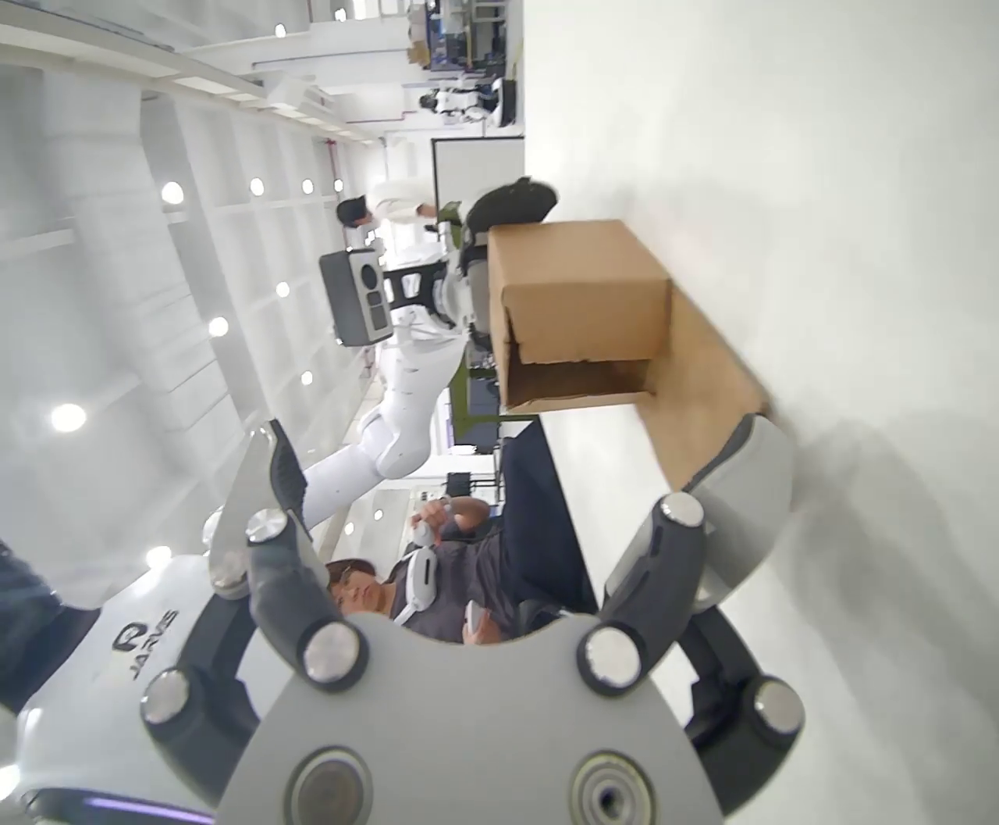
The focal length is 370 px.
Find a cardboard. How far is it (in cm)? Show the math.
Position in the image: (591, 322)
Endpoints: (528, 413), (671, 280)
Apparent span = sqrt((671 - 528)^2 + (413 - 280)^2) = 195 px
Physical span ≈ 9.3 cm
Distance from the camera = focal length * physical span / apparent span = 370 * 9.3 / 195 = 17.6 cm
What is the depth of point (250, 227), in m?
5.317
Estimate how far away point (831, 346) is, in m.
0.085
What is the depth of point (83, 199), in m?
3.466
